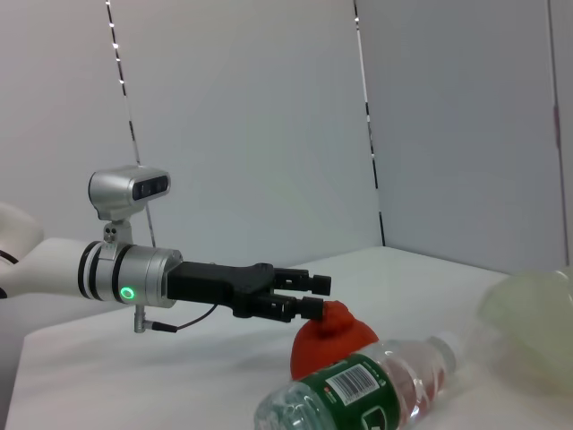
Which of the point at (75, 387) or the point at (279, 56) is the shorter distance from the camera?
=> The point at (75, 387)
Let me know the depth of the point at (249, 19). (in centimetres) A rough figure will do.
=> 86 cm
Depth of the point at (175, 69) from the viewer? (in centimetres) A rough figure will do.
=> 83 cm
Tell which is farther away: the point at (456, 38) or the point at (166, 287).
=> The point at (456, 38)
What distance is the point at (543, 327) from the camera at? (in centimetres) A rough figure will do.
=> 48 cm
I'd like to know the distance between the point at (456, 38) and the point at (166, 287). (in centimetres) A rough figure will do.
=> 50 cm
